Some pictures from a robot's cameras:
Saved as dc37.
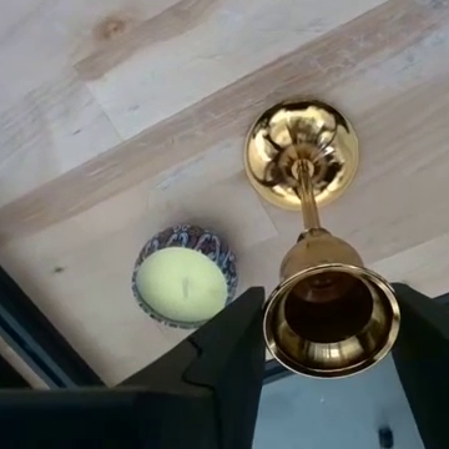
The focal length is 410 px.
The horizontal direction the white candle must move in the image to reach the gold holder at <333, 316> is right.
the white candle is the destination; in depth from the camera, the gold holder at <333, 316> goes farther
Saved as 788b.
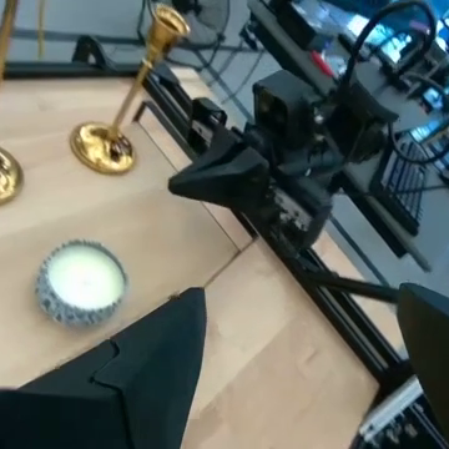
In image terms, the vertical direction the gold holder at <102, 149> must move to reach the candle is down.
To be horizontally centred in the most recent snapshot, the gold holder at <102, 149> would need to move right.
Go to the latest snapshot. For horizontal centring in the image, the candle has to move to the right.
